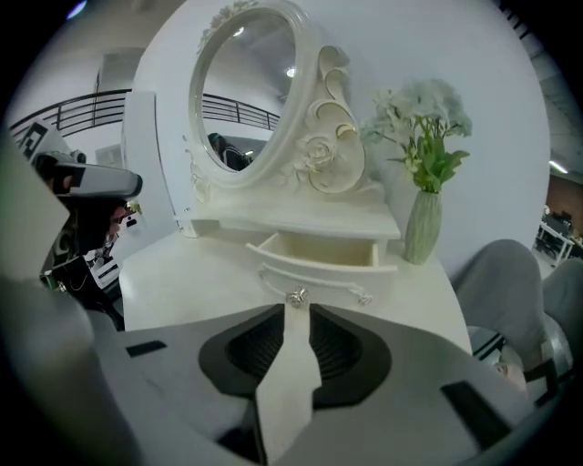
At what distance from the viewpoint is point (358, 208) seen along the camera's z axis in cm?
22.8

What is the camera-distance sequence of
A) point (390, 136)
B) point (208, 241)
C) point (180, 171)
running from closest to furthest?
point (390, 136), point (208, 241), point (180, 171)

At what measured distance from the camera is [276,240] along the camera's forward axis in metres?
0.219

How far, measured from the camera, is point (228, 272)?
10.62 inches

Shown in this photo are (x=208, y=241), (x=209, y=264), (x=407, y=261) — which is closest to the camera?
(x=407, y=261)

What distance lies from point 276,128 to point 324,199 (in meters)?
0.187

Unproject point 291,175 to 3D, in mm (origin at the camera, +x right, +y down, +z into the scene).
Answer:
(-5, -136, 298)

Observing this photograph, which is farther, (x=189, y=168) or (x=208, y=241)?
(x=189, y=168)

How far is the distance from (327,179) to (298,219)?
0.112 meters

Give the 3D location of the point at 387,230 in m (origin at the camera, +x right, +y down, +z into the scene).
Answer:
(0.110, -0.005, 0.142)

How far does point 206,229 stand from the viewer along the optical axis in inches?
19.05

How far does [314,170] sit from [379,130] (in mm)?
139

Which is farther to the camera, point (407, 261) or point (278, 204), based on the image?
point (278, 204)

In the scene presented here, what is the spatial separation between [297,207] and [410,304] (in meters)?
0.257

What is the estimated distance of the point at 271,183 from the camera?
331 mm

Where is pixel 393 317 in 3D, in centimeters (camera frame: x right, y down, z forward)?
(12.2, 10.0, 13.0)

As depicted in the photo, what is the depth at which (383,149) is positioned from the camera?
0.518 feet

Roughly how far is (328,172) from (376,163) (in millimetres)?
90

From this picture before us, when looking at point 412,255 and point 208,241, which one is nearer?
point 412,255

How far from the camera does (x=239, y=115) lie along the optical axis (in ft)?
8.333

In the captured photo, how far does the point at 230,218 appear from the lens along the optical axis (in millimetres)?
302

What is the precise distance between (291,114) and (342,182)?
0.564 ft

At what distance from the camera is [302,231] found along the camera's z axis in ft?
0.601
